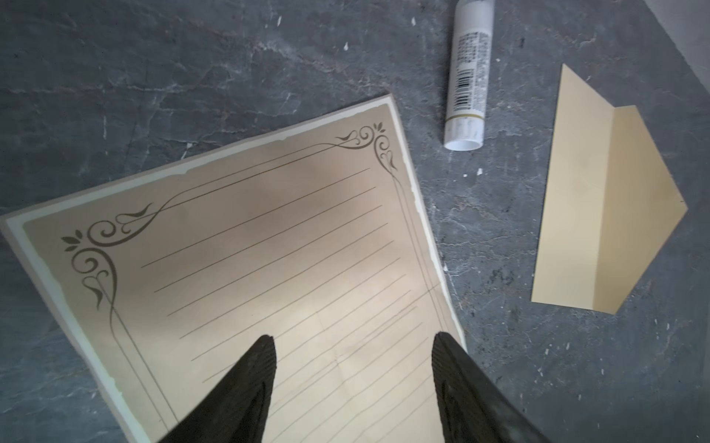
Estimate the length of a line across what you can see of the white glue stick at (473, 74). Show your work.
Actual size ≈ 2.4 cm
Opposite edges: (450, 73), (488, 76)
Apparent size = √((488 − 450)² + (76 − 73)²) = 38 px
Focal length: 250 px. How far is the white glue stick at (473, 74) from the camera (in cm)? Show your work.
Depth = focal length × actual size ÷ apparent size = 250 × 2.4 ÷ 38 = 15.8 cm
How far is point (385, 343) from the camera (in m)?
0.165
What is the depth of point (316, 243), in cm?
14.5
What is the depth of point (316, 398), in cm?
14.6
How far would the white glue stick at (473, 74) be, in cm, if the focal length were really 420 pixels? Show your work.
Depth = focal length × actual size ÷ apparent size = 420 × 2.4 ÷ 38 = 26.5 cm
